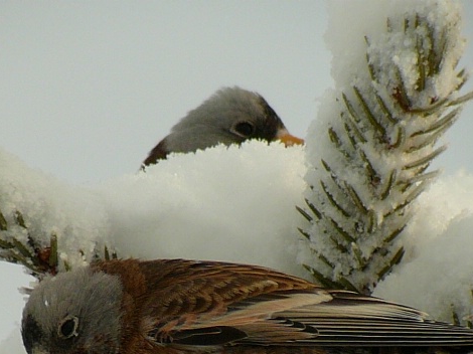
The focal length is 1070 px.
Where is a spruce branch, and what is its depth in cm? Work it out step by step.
Position in the image: (380, 149)
Endpoints: (330, 286), (433, 16)
Size in pixels = √((433 - 330)² + (286 - 16)²) = 289 px
Actual size ≈ 7.0 cm
Depth = focal length · actual size / size in pixels = 1070 · 7.0 / 289 = 25.9 cm
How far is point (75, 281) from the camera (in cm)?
28.9
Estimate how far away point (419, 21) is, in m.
0.246
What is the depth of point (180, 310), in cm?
29.8
